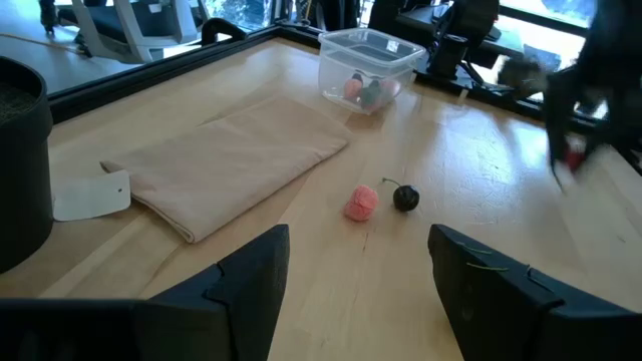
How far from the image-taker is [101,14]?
137.2cm

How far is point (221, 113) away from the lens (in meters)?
0.39

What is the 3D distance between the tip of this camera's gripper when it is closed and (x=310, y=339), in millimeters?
116

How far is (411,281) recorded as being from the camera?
25.0 cm

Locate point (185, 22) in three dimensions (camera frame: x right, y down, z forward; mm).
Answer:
(-648, -749, 1499)

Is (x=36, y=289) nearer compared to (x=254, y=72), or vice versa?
(x=36, y=289)

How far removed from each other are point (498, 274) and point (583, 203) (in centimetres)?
45.5

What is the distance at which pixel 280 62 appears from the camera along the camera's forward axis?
0.59 m

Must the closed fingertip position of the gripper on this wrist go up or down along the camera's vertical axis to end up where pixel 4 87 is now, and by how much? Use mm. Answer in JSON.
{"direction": "up", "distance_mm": 75}

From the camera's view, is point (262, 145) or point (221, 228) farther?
point (262, 145)

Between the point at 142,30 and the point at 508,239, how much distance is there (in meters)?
1.60

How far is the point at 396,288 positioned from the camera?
0.793 feet

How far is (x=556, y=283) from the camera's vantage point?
0.216 ft

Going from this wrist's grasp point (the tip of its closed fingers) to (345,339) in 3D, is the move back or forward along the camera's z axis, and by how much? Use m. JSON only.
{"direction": "forward", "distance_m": 0.092}

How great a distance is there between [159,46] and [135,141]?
137.5 centimetres

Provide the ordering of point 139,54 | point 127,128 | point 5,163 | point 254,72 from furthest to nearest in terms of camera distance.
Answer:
point 139,54 → point 254,72 → point 127,128 → point 5,163

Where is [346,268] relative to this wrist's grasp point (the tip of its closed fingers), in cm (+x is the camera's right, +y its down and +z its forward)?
(0.7, 4.5, 13.7)

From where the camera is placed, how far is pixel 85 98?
33.7 centimetres

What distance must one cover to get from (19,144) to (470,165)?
1.442 feet

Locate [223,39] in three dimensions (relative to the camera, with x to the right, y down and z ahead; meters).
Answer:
(-0.185, -0.264, 0.592)

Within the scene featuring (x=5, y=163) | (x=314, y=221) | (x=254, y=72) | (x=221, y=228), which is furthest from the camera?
(x=254, y=72)

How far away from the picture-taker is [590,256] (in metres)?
0.33

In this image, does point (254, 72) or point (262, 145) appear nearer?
point (262, 145)

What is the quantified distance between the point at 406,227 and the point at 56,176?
0.29m

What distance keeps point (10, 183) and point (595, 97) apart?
450 mm

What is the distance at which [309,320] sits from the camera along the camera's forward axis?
20.6 cm

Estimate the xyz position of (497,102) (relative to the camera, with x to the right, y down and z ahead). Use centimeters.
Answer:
(35.0, -16.3, 65.3)
